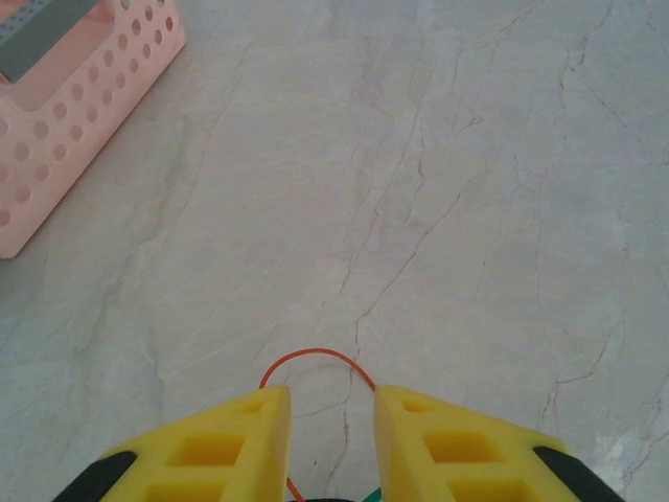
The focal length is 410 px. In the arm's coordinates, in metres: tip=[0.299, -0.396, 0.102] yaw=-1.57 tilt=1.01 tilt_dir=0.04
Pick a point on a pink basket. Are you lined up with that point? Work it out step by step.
Pink basket: pixel (66, 107)
Going straight down, the gripper lands at: (343, 449)
Offset right in the image ≈ -0.137 m
Offset up in the image ≈ 0.156 m
Image right, in the arm's axes = (cos(yaw), sin(yaw)) = (cos(-1.57), sin(-1.57)) = (0.001, -1.000)
Image up, in the arm's axes = (-sin(yaw), cos(yaw)) = (1.000, 0.001)
Move = offset right · image right + offset up · image up = -0.137 · (0.001, -1.000) + 0.156 · (1.000, 0.001) = (0.156, 0.137) m
New position = tip + move = (0.299, -0.396) + (0.156, 0.137) = (0.455, -0.259) m
Distance to move = √(0.156² + 0.137²) = 0.208 m
Lined up (within 0.02 m)? 0.208 ≥ 0.02, so no
